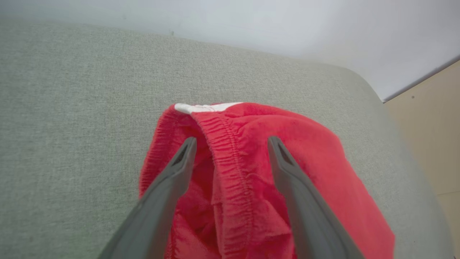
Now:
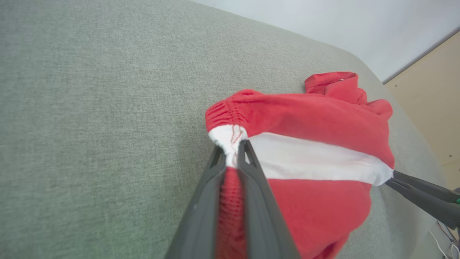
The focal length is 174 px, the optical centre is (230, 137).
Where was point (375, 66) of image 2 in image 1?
[389, 74]
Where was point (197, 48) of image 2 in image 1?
[77, 136]
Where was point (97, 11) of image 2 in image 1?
out of view
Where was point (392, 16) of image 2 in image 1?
[414, 19]
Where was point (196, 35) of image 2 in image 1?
[86, 108]
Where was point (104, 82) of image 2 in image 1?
out of view
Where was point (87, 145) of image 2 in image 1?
out of view
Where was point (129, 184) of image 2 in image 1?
out of view
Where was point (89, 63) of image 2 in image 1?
out of view
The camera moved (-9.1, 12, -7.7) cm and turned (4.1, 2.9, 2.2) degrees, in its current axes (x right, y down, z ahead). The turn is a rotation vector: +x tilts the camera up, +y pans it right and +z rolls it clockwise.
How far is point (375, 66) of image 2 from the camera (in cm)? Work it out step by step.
Match in image 1: (389, 74)
Lens distortion: too large to triangulate
Depth by eye ~ 91.3 cm
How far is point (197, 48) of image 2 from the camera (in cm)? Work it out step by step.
Match in image 1: (77, 136)
Lens distortion: too large to triangulate
Depth by eye ~ 20.7 cm
